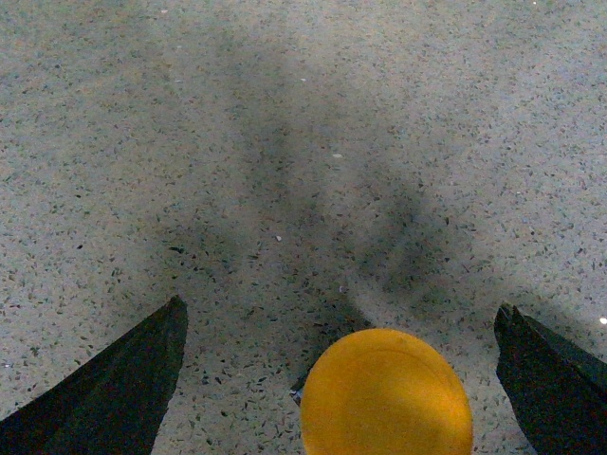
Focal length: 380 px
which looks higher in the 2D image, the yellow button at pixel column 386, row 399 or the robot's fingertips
In the 2D image, the robot's fingertips appear higher than the yellow button at pixel column 386, row 399.
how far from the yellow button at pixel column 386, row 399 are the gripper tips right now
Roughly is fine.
Looks like 30 millimeters.
